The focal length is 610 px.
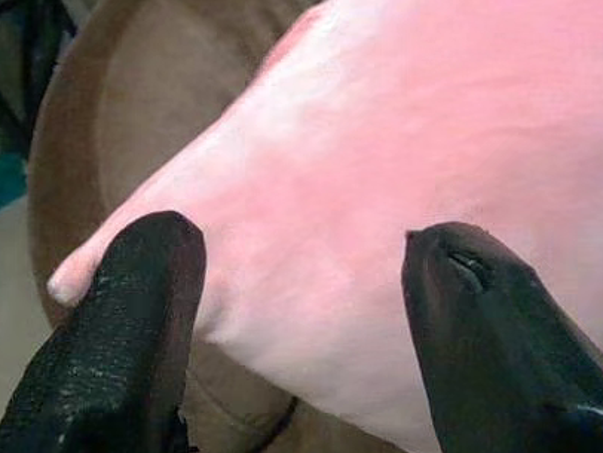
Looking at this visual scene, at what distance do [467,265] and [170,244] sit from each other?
0.040 meters

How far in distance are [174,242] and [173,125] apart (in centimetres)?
46.1

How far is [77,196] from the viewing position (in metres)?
0.477

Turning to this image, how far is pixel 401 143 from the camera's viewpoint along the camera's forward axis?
22.3cm

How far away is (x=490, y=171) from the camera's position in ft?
0.712

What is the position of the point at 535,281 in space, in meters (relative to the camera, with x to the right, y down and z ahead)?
(0.029, 0.007, 0.078)

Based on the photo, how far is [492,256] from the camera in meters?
0.083

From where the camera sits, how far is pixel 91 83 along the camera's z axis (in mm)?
523

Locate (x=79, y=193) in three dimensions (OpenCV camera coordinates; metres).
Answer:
(-0.181, -0.026, 0.478)

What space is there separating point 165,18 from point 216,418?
366 mm

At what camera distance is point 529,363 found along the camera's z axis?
0.222ft

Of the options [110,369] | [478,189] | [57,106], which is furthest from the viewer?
[57,106]

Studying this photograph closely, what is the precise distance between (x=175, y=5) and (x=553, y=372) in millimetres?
566

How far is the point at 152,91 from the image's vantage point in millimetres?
527

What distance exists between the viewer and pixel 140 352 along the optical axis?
2.53 inches

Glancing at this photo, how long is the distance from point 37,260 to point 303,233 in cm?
33.2

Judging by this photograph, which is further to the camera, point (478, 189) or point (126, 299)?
point (478, 189)

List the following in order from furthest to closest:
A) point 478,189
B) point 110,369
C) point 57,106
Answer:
point 57,106 > point 478,189 > point 110,369

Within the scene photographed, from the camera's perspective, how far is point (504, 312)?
74mm

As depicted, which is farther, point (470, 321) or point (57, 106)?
point (57, 106)

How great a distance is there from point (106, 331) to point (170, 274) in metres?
0.013

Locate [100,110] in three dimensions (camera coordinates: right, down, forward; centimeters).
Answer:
(-17.5, -10.1, 50.7)

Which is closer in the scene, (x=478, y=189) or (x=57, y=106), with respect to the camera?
(x=478, y=189)
